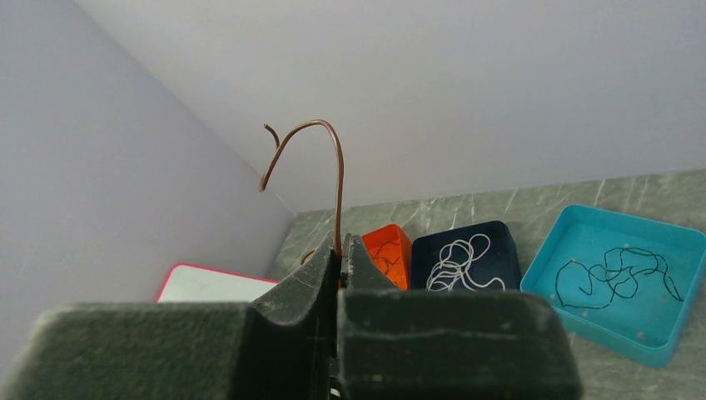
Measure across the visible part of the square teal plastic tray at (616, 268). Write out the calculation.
Actual span: about 19.4 cm
Edges: (589, 337), (638, 216)
Span in pixels = sqrt((638 - 589)^2 + (337 - 216)^2) = 131 px
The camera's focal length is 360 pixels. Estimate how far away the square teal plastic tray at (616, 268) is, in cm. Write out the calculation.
Distance = focal length * actual span / span in pixels = 360 * 19.4 / 131 = 53.3 cm
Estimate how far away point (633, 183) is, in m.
0.617
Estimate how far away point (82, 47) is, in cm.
69.8
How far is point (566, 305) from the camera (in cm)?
54.3
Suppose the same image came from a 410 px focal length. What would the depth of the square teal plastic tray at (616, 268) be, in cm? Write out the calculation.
Distance = focal length * actual span / span in pixels = 410 * 19.4 / 131 = 60.7 cm
